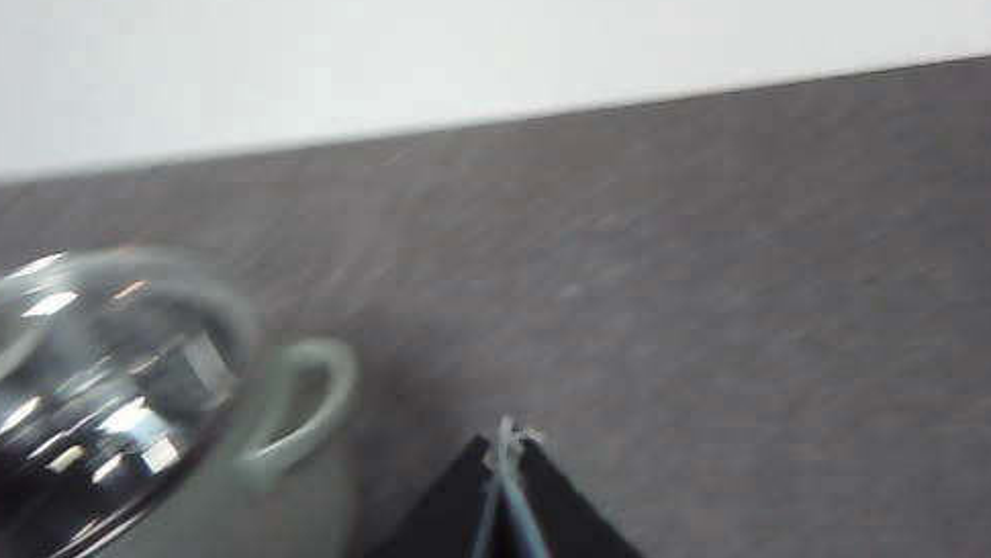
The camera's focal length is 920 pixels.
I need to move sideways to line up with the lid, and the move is 9.7in to the left.
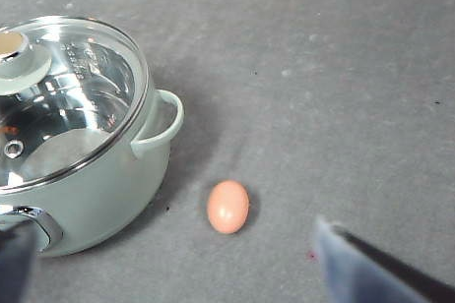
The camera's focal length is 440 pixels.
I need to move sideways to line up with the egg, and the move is 1.6in to the right.
